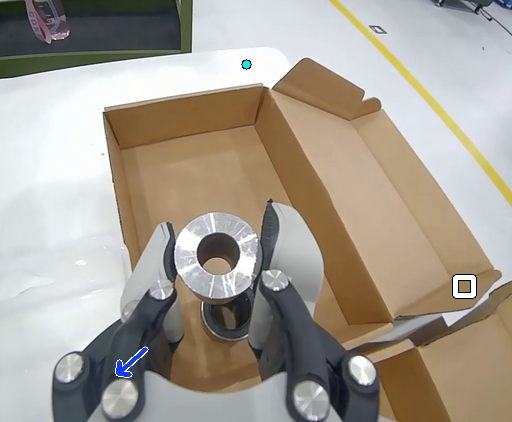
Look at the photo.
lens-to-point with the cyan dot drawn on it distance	469 mm.
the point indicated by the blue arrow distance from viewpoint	57 mm.
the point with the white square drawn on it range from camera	313 mm.
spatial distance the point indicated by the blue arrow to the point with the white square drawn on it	385 mm.
